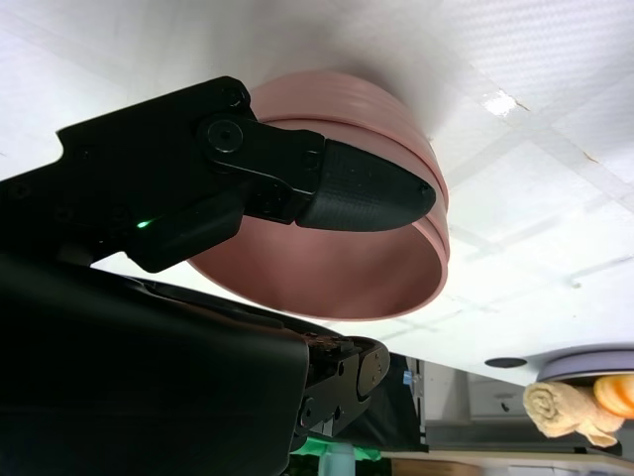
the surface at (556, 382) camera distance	52 centimeters
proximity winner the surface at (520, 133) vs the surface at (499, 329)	The surface at (520, 133)
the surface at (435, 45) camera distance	17 centimeters
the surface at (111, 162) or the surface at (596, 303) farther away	The surface at (596, 303)
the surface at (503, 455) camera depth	137 centimeters
